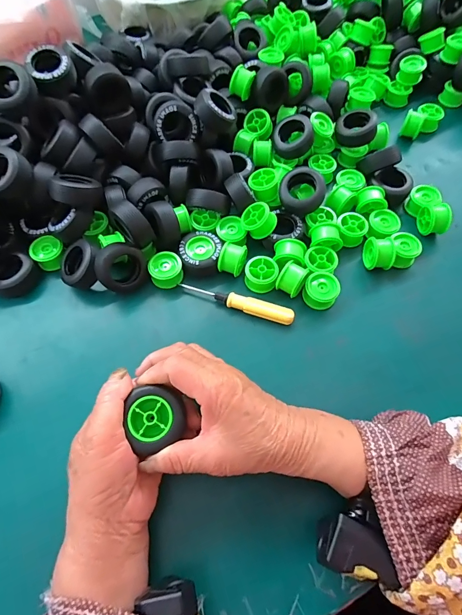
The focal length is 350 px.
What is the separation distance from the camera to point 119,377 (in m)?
0.25

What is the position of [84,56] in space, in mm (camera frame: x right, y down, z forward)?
(-168, -286, 395)

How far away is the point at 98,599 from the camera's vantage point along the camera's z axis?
20.2 centimetres

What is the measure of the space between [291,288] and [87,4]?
640 mm

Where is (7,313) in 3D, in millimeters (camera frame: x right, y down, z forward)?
(-233, 6, 360)

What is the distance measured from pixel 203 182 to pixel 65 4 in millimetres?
384

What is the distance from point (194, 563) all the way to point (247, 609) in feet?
0.15

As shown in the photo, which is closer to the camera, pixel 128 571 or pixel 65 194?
pixel 128 571

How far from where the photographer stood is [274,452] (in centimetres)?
23.1

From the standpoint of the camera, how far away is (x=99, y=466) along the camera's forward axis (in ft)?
0.72

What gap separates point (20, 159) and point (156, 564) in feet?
1.22

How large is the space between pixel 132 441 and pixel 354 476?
15.1 cm

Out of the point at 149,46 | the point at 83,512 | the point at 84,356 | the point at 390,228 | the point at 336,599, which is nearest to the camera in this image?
the point at 83,512

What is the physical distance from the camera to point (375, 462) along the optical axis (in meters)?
0.23

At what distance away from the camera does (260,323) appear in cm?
35.2

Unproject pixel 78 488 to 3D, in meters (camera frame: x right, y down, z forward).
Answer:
(-0.096, 0.115, 0.219)

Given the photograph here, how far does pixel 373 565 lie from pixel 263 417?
115 mm

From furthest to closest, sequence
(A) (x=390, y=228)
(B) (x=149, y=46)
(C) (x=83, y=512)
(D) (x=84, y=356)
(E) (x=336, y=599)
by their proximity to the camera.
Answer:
(B) (x=149, y=46)
(A) (x=390, y=228)
(D) (x=84, y=356)
(E) (x=336, y=599)
(C) (x=83, y=512)

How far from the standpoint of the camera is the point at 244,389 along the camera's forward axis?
0.790ft

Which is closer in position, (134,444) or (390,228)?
(134,444)

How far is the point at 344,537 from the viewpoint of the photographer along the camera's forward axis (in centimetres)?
22.4

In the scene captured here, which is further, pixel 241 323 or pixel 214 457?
pixel 241 323

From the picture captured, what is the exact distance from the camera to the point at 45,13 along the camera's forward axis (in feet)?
1.66
